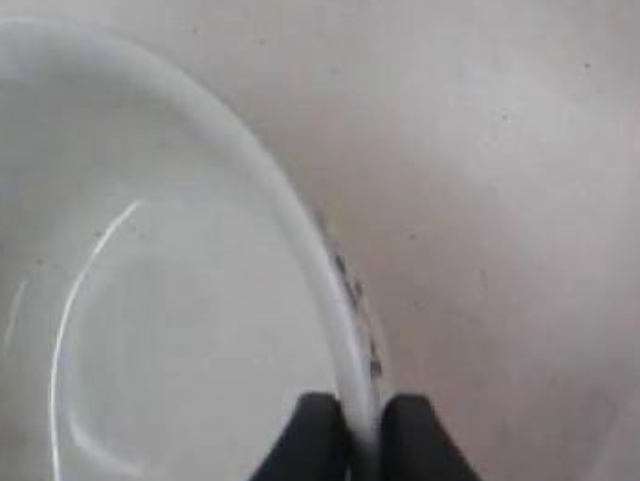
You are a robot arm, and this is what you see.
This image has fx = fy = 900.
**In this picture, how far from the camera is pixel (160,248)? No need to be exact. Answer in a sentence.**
Seen from the camera, pixel (160,248) lies at a depth of 18 centimeters.

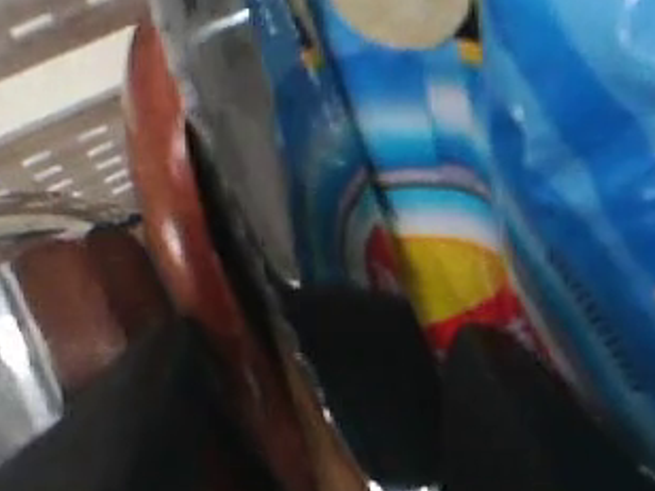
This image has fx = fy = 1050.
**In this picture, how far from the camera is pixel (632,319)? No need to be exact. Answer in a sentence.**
Seen from the camera, pixel (632,319) lies at a depth of 9 centimeters.

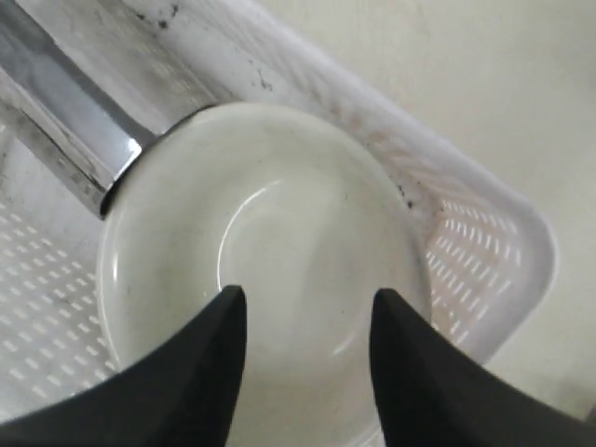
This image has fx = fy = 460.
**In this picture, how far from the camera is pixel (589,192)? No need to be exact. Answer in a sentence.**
Seen from the camera, pixel (589,192) lies at a depth of 20 centimeters.

